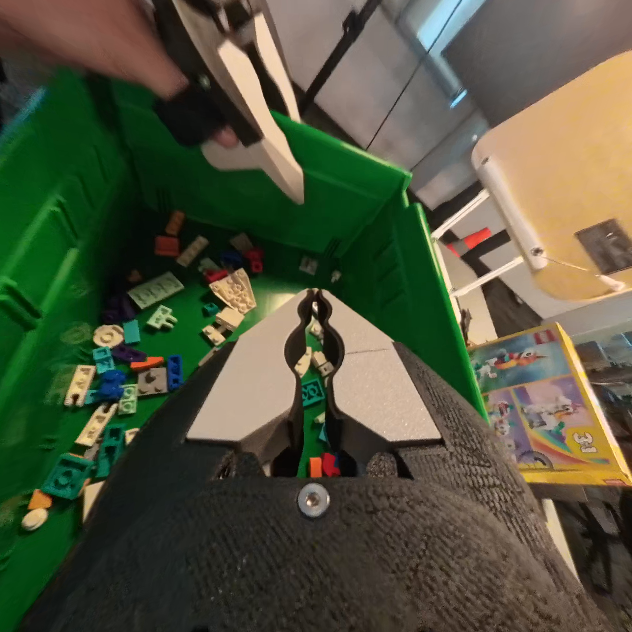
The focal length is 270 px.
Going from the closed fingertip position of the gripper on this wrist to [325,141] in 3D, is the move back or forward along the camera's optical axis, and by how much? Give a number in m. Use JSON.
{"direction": "forward", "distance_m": 0.034}

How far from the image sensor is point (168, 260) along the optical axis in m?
0.209

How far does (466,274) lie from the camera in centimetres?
67.6

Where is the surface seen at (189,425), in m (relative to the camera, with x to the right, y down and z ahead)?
(-0.032, 0.028, 0.068)

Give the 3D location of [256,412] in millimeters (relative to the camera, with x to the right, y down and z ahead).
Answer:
(-16, 26, 71)

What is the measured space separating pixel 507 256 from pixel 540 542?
4.167 meters

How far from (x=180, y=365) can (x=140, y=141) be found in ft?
0.502

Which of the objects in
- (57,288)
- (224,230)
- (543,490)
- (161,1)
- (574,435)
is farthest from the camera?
(543,490)

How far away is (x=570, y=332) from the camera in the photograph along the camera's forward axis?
13.357 feet

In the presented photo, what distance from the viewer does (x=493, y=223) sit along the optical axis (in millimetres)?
2749

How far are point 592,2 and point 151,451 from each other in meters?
1.505

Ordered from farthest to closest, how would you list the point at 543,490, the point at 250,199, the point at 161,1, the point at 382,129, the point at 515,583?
the point at 382,129 → the point at 543,490 → the point at 250,199 → the point at 161,1 → the point at 515,583

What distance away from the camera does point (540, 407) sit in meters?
0.329

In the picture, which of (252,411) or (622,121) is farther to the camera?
(622,121)

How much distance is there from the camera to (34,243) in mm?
110

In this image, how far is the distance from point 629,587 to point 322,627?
3.580m

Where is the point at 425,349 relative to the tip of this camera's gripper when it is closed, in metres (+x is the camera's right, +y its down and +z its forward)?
(0.069, 0.034, 0.013)

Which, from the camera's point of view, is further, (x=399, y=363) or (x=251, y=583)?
(x=399, y=363)

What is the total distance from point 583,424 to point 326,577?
1.291ft

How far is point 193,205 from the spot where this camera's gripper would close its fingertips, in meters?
0.147

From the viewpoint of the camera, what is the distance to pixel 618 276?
0.321 meters

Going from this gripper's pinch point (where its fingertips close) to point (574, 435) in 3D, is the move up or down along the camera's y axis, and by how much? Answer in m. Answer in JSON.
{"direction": "down", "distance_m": 0.145}

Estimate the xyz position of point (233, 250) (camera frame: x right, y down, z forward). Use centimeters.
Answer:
(-7.2, -5.8, 23.3)

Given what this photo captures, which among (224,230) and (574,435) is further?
(574,435)

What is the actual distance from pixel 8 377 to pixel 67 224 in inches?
2.92

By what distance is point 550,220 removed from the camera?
1.235ft

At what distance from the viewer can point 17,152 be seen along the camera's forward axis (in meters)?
0.099
